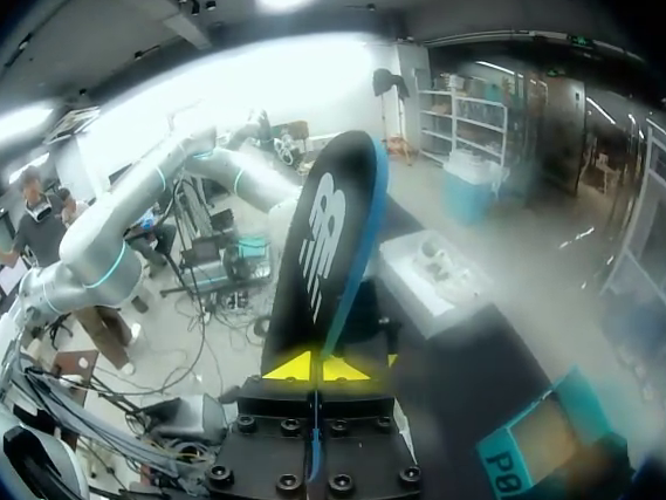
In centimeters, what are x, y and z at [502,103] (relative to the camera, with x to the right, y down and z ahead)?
(227.8, -196.9, 226.9)

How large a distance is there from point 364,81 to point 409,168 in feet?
6.266

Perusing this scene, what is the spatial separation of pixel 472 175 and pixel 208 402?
9.432 ft

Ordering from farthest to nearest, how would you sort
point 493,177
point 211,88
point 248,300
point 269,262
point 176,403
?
point 211,88, point 493,177, point 269,262, point 248,300, point 176,403

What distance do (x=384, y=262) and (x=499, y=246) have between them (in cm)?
212.3

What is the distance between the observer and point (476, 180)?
219.9 centimetres

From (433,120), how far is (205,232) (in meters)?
4.606

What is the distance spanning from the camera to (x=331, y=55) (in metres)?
3.482

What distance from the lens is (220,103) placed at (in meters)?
3.421

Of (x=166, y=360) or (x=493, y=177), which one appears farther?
(x=493, y=177)

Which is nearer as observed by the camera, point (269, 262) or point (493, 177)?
point (269, 262)

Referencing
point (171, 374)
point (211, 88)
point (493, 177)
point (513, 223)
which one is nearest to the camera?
point (171, 374)

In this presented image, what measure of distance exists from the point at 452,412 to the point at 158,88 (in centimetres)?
530.2

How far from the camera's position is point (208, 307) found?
185.6cm

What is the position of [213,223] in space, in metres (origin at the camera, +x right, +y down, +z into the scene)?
(-1.182, -0.280, 2.247)

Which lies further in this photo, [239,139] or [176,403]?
[239,139]

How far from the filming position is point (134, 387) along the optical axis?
3.941 feet

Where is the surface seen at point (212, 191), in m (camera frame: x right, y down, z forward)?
(-2.236, -1.122, 4.144)

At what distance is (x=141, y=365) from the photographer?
4.520 feet

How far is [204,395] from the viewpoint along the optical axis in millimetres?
936

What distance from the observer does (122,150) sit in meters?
3.178

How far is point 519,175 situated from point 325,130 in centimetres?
343.6

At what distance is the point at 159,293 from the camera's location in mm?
2110
